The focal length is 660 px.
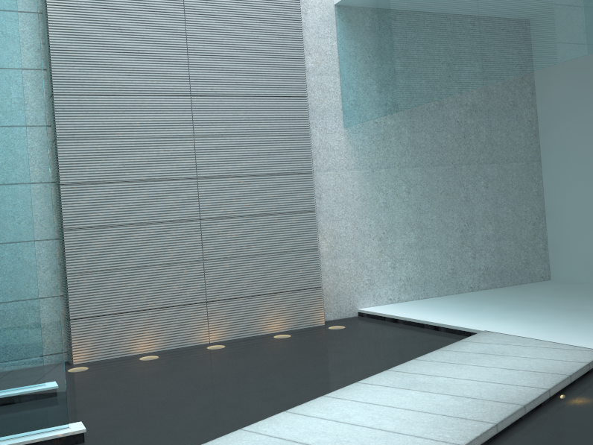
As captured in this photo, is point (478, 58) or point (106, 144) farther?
point (106, 144)

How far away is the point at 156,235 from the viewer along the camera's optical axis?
4763mm

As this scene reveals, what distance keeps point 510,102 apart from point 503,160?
592mm

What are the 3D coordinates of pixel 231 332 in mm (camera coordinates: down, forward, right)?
(831, 5009, -496)

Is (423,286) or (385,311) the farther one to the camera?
(423,286)

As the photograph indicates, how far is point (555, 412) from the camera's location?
282cm

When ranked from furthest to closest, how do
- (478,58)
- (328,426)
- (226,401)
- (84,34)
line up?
(84,34) → (478,58) → (226,401) → (328,426)

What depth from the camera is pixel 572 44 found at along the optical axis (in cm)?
362

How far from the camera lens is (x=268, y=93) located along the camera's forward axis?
5.21 meters

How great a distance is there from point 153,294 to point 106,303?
34 centimetres

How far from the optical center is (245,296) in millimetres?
5078

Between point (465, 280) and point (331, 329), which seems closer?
point (331, 329)

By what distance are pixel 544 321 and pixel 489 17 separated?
205 centimetres

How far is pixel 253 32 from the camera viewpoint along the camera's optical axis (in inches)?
203

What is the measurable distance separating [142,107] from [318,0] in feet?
6.31

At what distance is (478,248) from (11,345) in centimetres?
469

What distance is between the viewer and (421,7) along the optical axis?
4.71 metres

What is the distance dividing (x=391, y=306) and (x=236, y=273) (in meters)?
1.50

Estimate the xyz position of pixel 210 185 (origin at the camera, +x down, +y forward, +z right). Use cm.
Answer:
(-28, 496, -65)

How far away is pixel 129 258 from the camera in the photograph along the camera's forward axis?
4.67 meters

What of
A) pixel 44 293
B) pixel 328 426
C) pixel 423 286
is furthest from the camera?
pixel 423 286

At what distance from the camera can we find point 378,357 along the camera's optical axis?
4.08m

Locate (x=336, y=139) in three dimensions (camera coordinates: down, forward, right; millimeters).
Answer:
(-713, 5699, 342)
